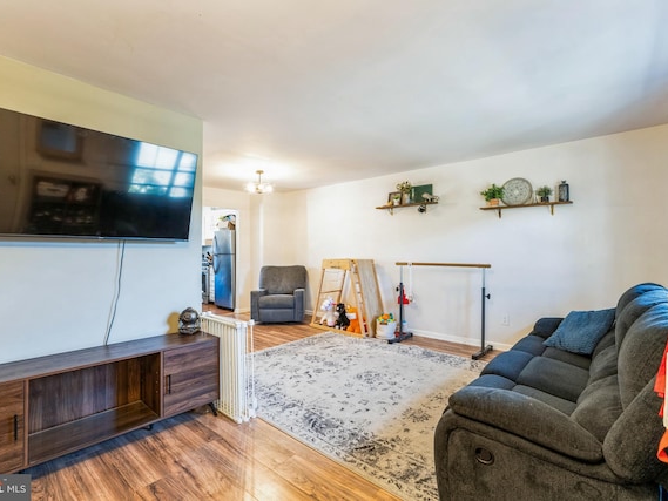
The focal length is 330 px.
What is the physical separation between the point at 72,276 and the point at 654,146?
4.93m

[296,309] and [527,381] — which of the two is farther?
[296,309]

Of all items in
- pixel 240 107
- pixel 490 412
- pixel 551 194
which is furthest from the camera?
pixel 551 194

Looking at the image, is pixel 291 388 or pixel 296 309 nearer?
pixel 291 388

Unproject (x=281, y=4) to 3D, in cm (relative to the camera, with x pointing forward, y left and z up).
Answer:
(151, 25, 114)

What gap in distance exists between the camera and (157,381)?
2.14 meters

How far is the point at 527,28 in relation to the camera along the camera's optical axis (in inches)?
67.4

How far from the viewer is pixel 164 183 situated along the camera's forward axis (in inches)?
92.6

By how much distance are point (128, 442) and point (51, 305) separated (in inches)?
39.5

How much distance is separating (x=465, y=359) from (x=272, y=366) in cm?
210

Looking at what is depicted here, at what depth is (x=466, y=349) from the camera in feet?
13.3

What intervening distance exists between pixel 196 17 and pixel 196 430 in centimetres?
248

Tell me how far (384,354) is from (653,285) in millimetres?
2413

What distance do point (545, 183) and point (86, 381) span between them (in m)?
4.60

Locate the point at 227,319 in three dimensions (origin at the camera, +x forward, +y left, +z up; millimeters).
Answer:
(2377, 791, -511)

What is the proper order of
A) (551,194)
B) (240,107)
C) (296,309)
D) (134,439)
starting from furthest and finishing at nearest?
(296,309) → (551,194) → (240,107) → (134,439)

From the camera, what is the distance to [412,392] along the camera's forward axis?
2.81 meters

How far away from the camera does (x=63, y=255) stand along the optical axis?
2056 mm

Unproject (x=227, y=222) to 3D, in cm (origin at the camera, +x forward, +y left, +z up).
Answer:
(672, 224, 58)

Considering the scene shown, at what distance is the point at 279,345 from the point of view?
13.6ft

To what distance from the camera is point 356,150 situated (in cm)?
374

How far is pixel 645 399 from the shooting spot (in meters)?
1.00

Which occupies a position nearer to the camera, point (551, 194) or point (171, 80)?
point (171, 80)
